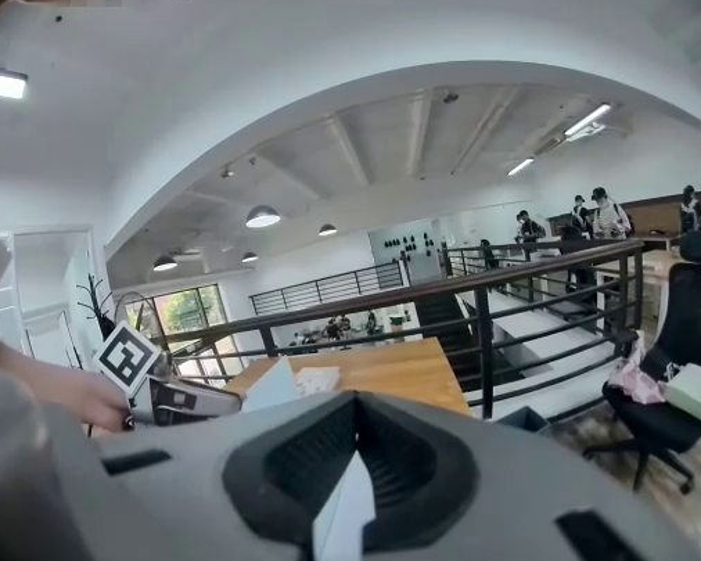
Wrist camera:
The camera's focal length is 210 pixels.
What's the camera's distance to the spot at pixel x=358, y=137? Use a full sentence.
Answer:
As far as I can tell, the spot at pixel x=358, y=137 is 3.76 meters from the camera.
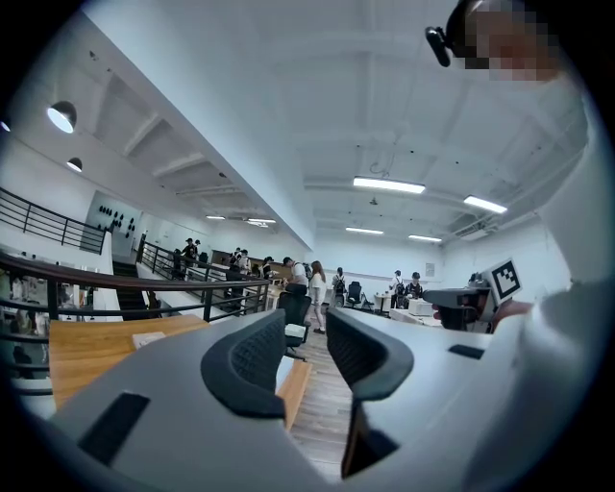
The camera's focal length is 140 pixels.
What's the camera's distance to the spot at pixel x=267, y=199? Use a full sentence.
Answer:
As far as I can tell, the spot at pixel x=267, y=199 is 2.03 meters from the camera.
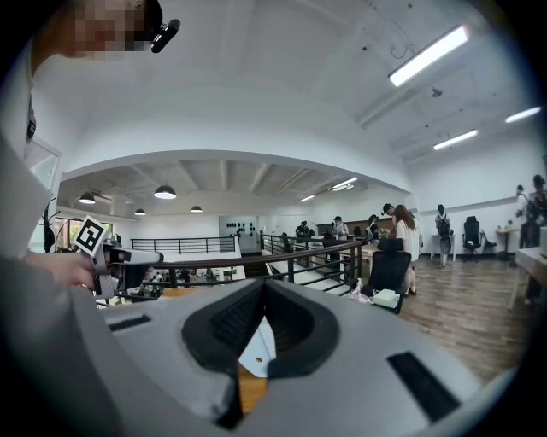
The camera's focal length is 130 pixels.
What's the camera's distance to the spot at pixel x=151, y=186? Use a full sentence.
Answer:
As far as I can tell, the spot at pixel x=151, y=186 is 4.62 meters from the camera.
